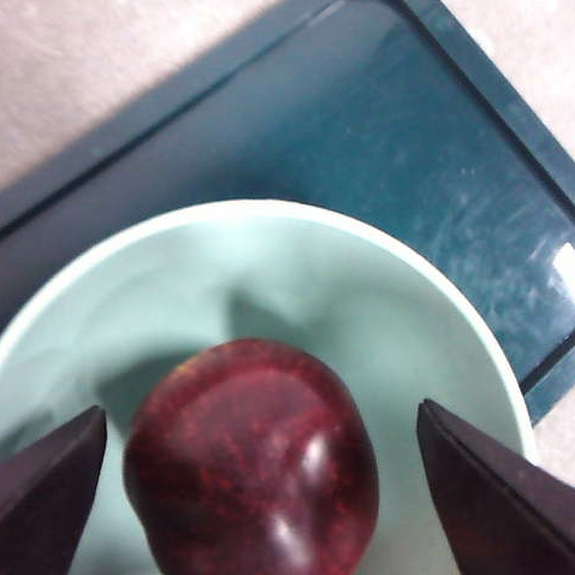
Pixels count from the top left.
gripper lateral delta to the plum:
0.1 inches left.
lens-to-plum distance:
4.2 inches.
